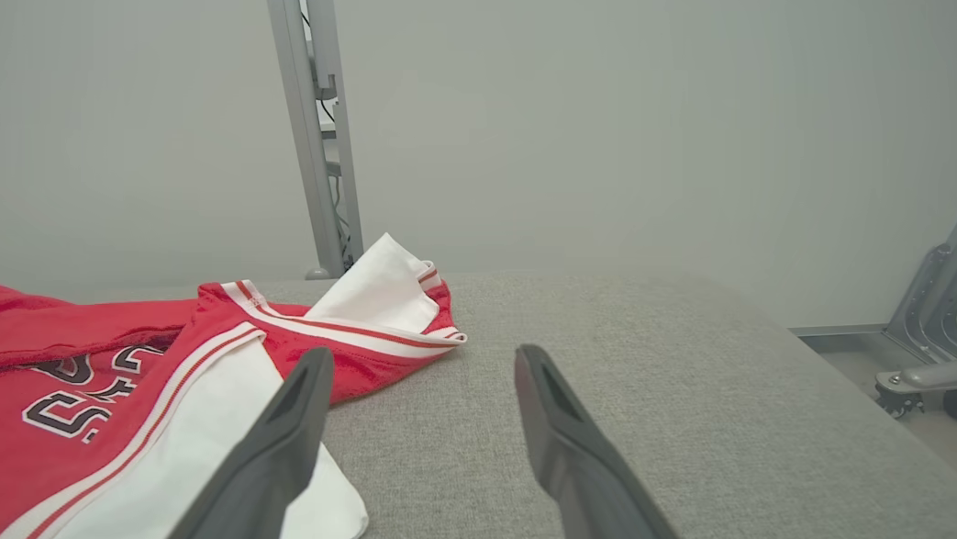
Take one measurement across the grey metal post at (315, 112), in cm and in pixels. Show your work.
Physical size ≈ 7.2 cm
Edge pixels: (290, 116), (346, 108)
Size in pixels = √((346 - 290)² + (116 - 108)²) = 57 px
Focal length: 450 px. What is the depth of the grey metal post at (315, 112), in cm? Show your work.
Distance = focal length · physical size / size in pixels = 450 · 7.2 / 57 = 56.8 cm
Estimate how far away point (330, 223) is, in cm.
66.2
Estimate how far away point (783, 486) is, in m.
0.199
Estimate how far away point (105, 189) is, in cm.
61.1
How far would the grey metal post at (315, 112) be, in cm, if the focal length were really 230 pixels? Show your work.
Distance = focal length · physical size / size in pixels = 230 · 7.2 / 57 = 29.1 cm
